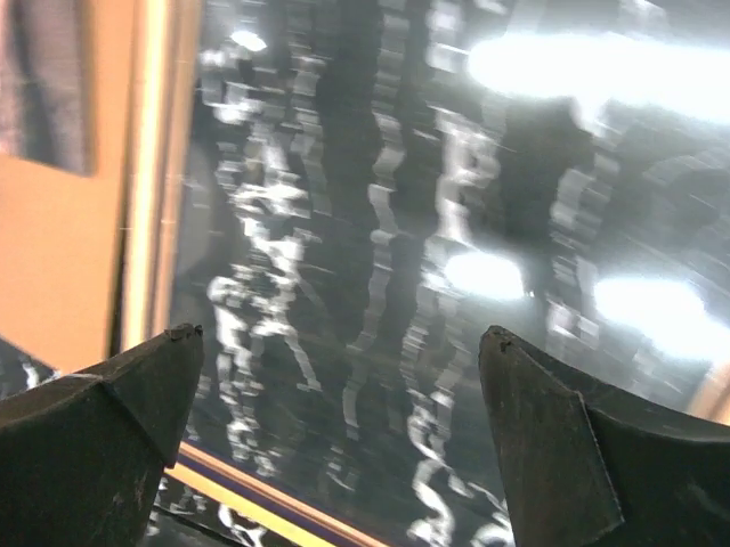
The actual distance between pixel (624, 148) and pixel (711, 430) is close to 17.2 cm.
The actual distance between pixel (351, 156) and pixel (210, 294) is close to 13.2 cm.
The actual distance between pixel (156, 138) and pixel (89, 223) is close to 9.0 cm.
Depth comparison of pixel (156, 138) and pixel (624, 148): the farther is pixel (156, 138).
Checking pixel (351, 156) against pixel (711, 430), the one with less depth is pixel (711, 430).
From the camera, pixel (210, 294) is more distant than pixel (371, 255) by 4.7 cm.
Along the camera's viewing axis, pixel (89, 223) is 32.9 cm out.
